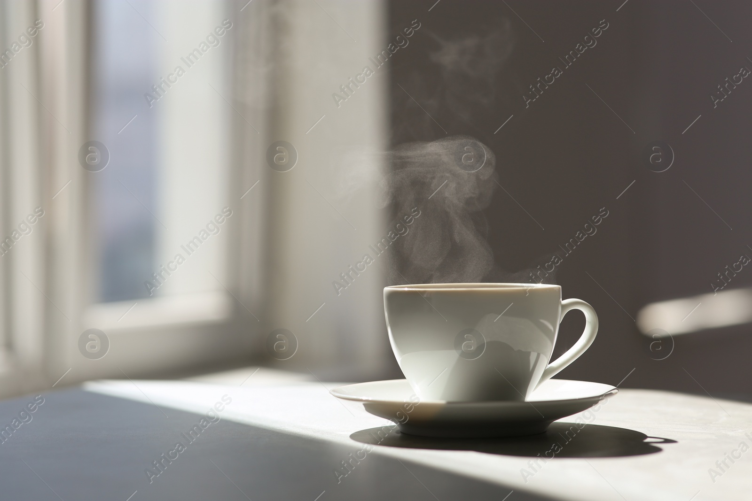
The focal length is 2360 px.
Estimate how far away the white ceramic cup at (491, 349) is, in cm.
109.8
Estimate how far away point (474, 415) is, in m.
1.08
